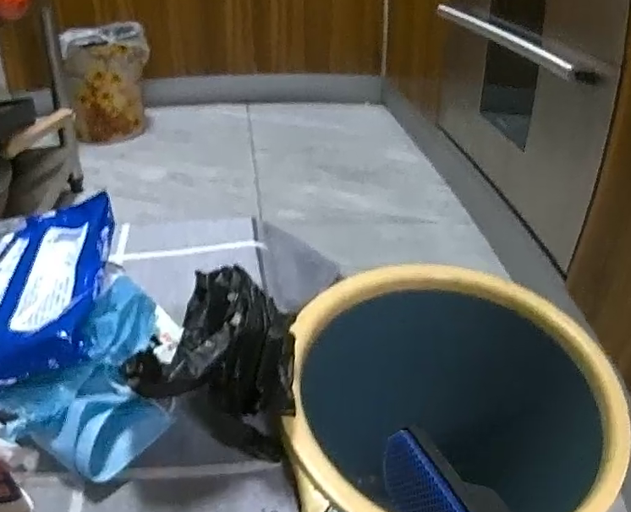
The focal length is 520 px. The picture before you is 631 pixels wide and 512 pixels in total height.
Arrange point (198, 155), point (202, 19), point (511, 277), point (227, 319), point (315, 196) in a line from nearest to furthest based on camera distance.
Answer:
point (227, 319), point (511, 277), point (315, 196), point (198, 155), point (202, 19)

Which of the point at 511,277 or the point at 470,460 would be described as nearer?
the point at 470,460

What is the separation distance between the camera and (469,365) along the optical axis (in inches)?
17.78

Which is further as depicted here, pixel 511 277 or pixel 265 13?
pixel 265 13

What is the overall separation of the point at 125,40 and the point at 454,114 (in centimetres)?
81.7

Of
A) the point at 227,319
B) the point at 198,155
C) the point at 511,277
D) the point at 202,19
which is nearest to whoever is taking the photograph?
the point at 227,319

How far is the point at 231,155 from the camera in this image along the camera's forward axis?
126.8 centimetres

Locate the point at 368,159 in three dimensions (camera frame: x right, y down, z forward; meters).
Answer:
(0.139, -0.241, 1.296)

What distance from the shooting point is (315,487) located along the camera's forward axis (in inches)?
10.33

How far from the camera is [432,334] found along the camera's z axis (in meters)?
0.447

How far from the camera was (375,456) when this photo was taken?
524mm

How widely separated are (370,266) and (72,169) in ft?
2.166

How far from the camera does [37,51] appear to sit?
4.552 ft

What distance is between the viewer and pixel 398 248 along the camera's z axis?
95.7 centimetres

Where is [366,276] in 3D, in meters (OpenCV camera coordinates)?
(0.041, 0.016, 0.417)

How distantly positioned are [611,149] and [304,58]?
114.0 centimetres

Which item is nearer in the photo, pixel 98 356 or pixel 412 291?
pixel 98 356

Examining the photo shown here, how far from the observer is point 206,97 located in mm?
1571

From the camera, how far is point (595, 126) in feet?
2.043

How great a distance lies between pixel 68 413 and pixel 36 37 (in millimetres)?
1521

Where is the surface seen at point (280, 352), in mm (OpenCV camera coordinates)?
(-18, 51, 270)

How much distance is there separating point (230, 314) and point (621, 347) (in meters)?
0.547
